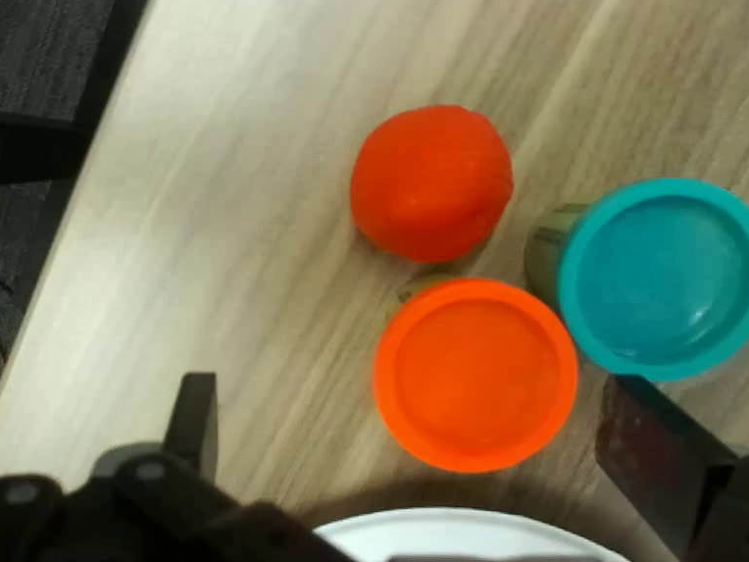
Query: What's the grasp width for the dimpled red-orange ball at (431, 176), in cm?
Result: About 4.1 cm.
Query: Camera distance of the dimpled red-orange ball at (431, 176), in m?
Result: Depth: 0.183 m.
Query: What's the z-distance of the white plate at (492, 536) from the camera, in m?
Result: Around 0.230 m.
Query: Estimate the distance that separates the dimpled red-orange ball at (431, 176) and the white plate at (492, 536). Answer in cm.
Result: Somewhere around 12.1 cm.
